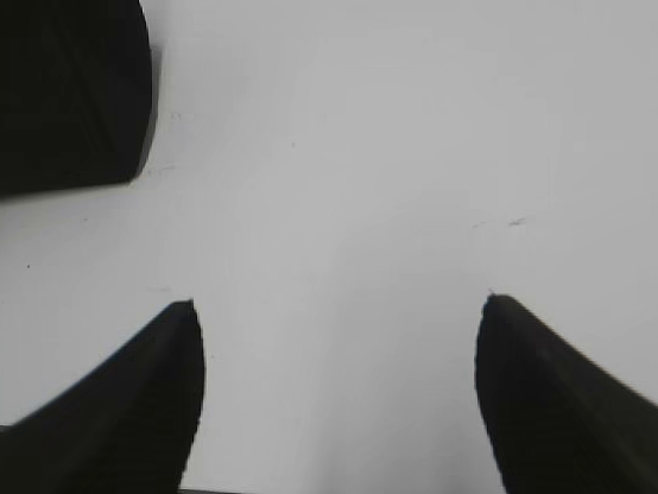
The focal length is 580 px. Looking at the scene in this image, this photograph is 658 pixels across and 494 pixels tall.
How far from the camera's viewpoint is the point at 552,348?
0.096 m

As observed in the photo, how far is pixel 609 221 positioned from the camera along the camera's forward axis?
35.6 cm

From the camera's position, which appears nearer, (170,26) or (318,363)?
(318,363)

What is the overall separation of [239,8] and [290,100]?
109mm

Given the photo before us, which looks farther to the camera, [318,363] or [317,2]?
[317,2]

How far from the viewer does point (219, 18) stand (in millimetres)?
460

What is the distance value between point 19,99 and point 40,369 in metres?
0.154

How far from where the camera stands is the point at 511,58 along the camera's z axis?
42.7 centimetres

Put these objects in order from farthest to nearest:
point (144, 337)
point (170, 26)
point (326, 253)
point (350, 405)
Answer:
point (170, 26) > point (326, 253) > point (350, 405) > point (144, 337)

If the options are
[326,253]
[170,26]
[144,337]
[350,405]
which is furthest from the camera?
[170,26]

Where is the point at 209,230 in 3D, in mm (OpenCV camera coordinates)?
(-74, -10, 365)

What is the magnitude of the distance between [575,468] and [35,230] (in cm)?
36.6

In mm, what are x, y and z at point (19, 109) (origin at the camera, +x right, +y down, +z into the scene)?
(-180, -80, 346)

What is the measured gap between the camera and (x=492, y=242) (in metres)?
0.353

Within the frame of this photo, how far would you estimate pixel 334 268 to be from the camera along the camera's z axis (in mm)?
348

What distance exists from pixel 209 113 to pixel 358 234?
144 millimetres

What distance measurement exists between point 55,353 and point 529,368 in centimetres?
30.2

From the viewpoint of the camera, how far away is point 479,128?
1.300ft

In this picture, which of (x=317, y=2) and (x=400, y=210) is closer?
(x=400, y=210)

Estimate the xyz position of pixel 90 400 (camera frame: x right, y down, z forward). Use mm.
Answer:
(-33, 21, 84)

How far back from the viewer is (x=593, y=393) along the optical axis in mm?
83

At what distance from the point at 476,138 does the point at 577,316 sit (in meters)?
0.136

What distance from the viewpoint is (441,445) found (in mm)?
297
